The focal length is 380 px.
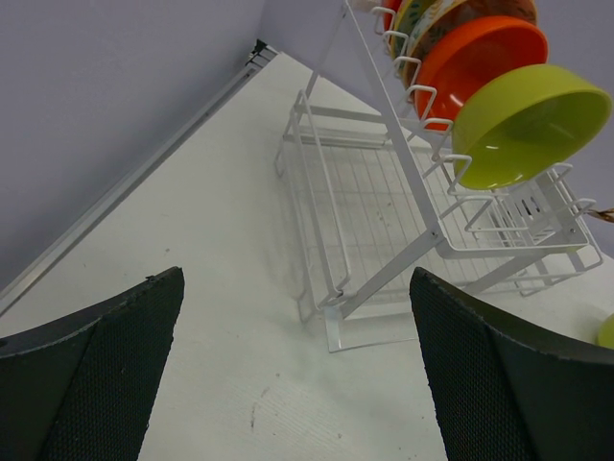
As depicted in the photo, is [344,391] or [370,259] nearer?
[344,391]

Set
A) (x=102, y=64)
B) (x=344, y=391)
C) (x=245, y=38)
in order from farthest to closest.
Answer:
(x=245, y=38) > (x=344, y=391) > (x=102, y=64)

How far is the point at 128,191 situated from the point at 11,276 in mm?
158

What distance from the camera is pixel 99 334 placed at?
87 millimetres

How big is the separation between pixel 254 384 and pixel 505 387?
0.37 metres

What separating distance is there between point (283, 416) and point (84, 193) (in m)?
0.35

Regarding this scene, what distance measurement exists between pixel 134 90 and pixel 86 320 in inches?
17.27

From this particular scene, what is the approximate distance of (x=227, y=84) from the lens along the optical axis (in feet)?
2.18

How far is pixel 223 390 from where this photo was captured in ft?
1.28

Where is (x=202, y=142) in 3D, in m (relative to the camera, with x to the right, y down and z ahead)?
(-0.163, -0.135, 0.553)

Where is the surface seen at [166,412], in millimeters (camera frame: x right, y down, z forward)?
(-144, 175, 363)

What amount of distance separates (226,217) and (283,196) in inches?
3.66

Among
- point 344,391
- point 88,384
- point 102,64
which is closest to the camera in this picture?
point 88,384

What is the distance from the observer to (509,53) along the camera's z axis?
317 millimetres

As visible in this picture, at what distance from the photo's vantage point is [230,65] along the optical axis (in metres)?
0.67

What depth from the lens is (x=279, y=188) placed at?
555 millimetres

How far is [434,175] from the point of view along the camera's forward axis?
0.69 meters

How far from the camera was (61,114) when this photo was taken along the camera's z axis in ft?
1.19

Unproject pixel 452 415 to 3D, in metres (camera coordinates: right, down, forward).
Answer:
(0.038, 0.050, 0.102)

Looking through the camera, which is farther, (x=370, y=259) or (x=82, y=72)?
(x=370, y=259)

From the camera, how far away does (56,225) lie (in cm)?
43.4

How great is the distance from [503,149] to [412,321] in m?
0.28

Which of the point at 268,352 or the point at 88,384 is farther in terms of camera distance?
the point at 268,352
